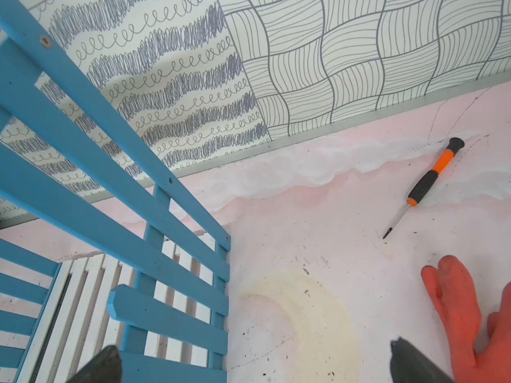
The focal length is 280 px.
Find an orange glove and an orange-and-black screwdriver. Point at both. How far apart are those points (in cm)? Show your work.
Orange glove: at (507, 376), depth ≈ 19.9 cm
Orange-and-black screwdriver: at (421, 188), depth ≈ 31.0 cm
Offset in the image plane ≈ 13.2 cm
Depth offset = 31.0 − 19.9 = 11.1 cm
Distance = √(offset in the image plane² + depth offset²) = √(13.2² + 11.1²) = 17.2 cm
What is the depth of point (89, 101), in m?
0.190
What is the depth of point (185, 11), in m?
0.311
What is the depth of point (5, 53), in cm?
14.6
